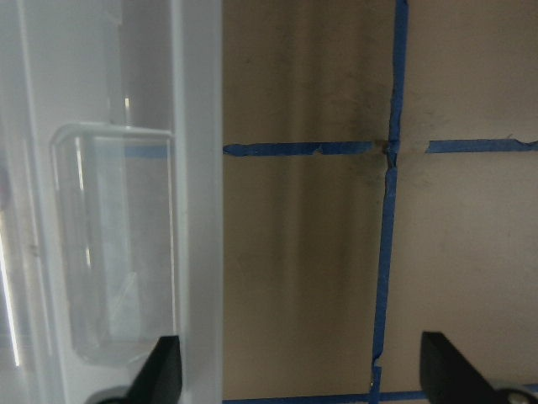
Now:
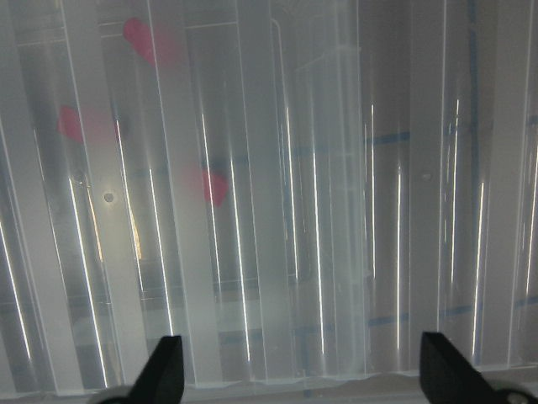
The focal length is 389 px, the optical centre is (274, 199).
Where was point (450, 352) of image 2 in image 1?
on the gripper
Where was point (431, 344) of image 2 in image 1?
on the gripper
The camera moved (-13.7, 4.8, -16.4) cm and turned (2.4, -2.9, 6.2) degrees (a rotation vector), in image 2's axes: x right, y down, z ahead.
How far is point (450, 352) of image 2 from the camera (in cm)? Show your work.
Match in image 1: it moves with the camera, so can't triangulate
Depth ≈ 12.6 cm
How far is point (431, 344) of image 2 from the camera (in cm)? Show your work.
Match in image 1: it moves with the camera, so can't triangulate
Depth ≈ 13.6 cm
